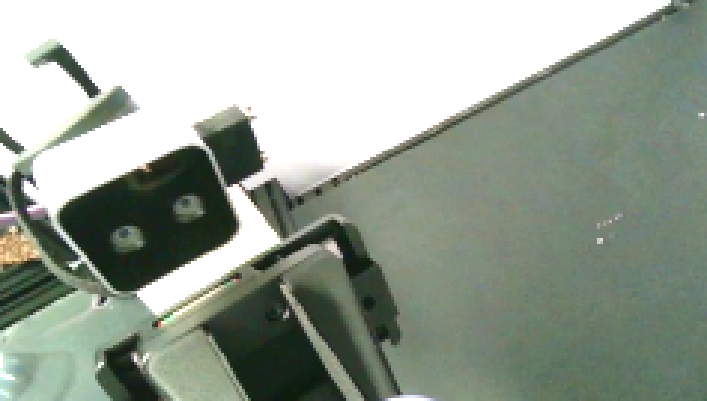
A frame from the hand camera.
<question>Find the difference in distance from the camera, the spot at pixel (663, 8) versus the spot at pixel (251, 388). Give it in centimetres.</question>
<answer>61.0 cm</answer>
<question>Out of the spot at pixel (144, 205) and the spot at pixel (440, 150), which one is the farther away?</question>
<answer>The spot at pixel (440, 150)</answer>
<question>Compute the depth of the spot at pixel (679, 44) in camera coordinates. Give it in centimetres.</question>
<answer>70.1 cm</answer>
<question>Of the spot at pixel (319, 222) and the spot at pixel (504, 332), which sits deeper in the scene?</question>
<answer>The spot at pixel (504, 332)</answer>
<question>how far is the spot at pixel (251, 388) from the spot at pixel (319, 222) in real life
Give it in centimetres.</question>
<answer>6.4 cm</answer>
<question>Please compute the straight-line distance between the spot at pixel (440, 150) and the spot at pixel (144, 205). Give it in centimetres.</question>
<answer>61.3 cm</answer>
